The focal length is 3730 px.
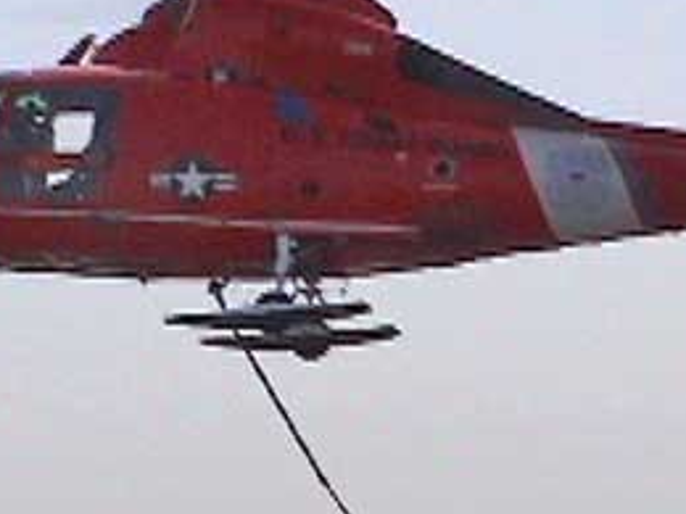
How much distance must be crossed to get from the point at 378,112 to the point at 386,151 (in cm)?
43

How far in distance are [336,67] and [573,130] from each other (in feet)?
8.56

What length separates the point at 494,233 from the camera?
39.9 meters

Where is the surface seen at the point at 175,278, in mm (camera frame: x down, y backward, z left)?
(230, -40618, 1823)

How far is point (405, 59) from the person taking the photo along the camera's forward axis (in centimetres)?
3962

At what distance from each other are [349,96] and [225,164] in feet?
4.94

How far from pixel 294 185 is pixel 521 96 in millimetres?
2596

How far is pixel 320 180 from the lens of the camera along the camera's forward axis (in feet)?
130

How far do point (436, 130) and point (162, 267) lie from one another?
3370 mm

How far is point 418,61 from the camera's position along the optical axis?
39.7 meters

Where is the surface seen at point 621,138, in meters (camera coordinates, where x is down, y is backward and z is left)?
(-1.25, -39.21, -2.93)

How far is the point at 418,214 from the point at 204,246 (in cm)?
233

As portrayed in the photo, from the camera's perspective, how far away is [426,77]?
3958 centimetres

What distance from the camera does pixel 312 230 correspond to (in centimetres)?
3979

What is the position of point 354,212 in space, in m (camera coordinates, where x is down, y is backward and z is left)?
(-0.48, -39.72, -0.13)

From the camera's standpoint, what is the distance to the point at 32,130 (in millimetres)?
39783

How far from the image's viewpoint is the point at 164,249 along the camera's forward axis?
39.9m

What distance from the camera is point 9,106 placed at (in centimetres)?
3980
